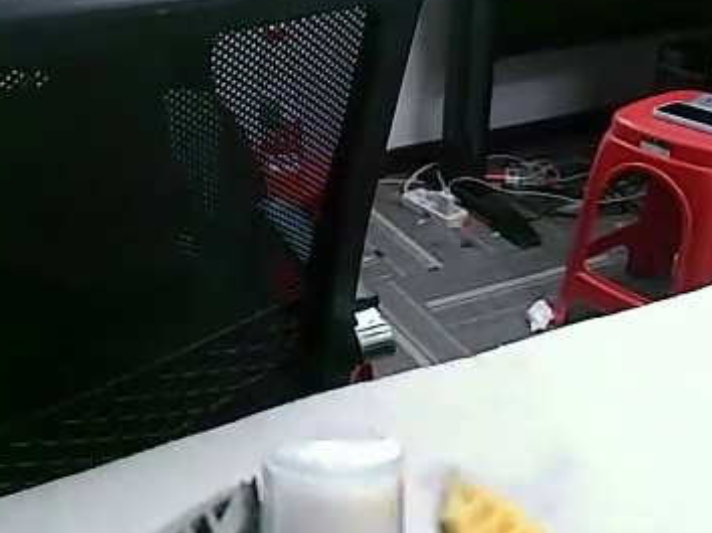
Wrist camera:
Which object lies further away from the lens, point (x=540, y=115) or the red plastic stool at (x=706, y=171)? Point (x=540, y=115)
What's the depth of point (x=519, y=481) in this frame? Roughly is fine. 14 in
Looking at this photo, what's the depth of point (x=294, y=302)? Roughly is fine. 25 in
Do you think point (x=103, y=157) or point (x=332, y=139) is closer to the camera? Point (x=103, y=157)
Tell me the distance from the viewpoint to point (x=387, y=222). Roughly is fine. 82 in
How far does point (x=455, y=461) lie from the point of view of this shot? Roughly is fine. 14 in
